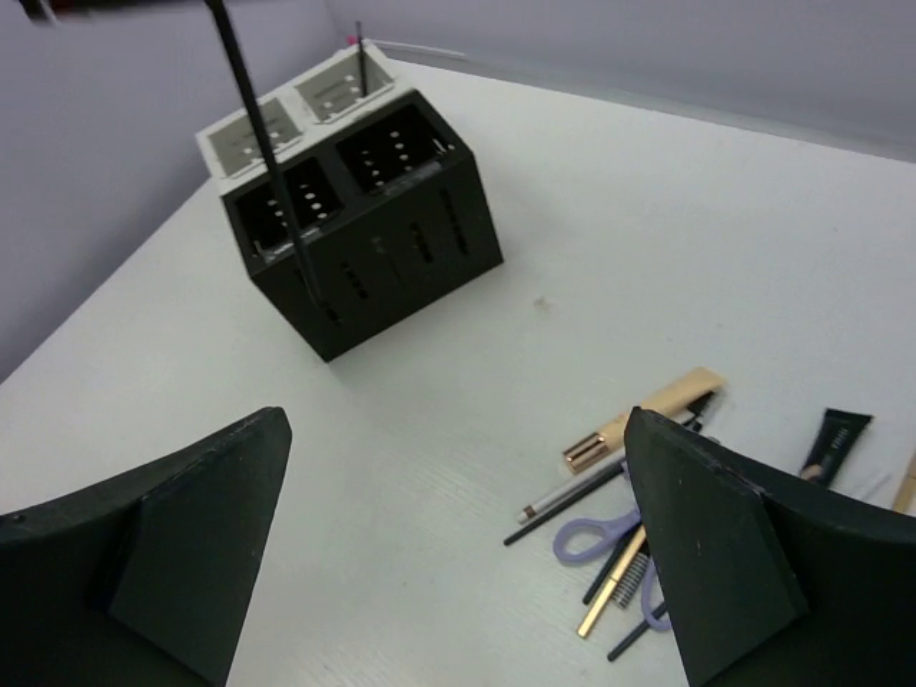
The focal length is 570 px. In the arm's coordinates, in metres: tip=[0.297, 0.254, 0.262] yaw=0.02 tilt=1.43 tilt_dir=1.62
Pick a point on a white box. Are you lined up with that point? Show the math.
White box: at (308, 108)
Where the gripper would land if lowered vertically: (554, 585)
Error right in the picture ~ -0.166 m
Error up in the picture ~ 0.375 m
Picture right, in the arm's axes = (cos(yaw), sin(yaw)) = (cos(0.02), sin(0.02)) = (1.000, 0.020)
Picture up, in the arm's axes = (-sin(yaw), cos(yaw)) = (-0.020, 1.000)
Move = error right * picture right + error up * picture up = -0.166 * (1.000, 0.020) + 0.375 * (-0.020, 1.000) = (-0.174, 0.372) m
New position = tip + move = (0.297, 0.254) + (-0.174, 0.372) = (0.123, 0.626) m
Distance to move = sqrt((-0.174)**2 + 0.372**2) = 0.411 m
Lined up (within 0.02 m)? 0.411 >= 0.02, so no
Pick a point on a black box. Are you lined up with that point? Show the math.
Black box: at (372, 215)
Where the gripper would land if lowered vertically: (554, 585)
Error right in the picture ~ -0.096 m
Error up in the picture ~ 0.235 m
Picture right, in the arm's axes = (cos(yaw), sin(yaw)) = (cos(0.02), sin(0.02)) = (1.000, 0.020)
Picture up, in the arm's axes = (-sin(yaw), cos(yaw)) = (-0.020, 1.000)
Move = error right * picture right + error up * picture up = -0.096 * (1.000, 0.020) + 0.235 * (-0.020, 1.000) = (-0.101, 0.233) m
New position = tip + move = (0.297, 0.254) + (-0.101, 0.233) = (0.196, 0.487) m
Distance to move = sqrt((-0.101)**2 + 0.233**2) = 0.254 m
Lined up (within 0.02 m)? 0.254 >= 0.02, so no
